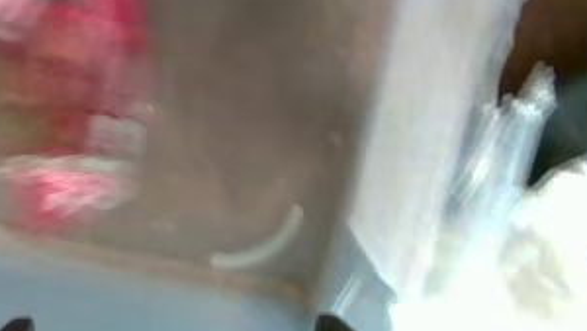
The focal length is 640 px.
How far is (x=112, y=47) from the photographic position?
8.59 inches

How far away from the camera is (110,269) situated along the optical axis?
23.4cm

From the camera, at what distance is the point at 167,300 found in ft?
0.731

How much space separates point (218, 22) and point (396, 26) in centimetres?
6.1

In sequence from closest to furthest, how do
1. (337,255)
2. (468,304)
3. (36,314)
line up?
(36,314) < (468,304) < (337,255)

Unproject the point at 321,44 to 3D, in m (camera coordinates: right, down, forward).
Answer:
(0.009, -0.042, 0.222)

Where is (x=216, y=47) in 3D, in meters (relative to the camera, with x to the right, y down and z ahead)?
(-0.028, -0.041, 0.221)

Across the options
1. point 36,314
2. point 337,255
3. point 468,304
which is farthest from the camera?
point 337,255

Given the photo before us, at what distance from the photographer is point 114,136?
22.7cm

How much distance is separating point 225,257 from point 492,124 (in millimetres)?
103

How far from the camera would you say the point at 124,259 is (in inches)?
9.34

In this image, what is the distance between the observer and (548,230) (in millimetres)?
211

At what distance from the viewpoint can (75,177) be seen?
0.230m

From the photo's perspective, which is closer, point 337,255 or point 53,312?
point 53,312

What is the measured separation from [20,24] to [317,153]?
4.59 inches

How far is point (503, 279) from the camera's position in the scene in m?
0.219

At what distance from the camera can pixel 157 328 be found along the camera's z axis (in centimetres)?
20.5

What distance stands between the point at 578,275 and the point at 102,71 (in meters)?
0.167

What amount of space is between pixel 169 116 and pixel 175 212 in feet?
0.119

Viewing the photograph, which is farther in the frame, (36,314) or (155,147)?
(155,147)

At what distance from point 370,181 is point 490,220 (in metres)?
0.040

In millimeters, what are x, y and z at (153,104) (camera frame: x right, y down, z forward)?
(-51, -22, 225)

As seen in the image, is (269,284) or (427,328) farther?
(269,284)
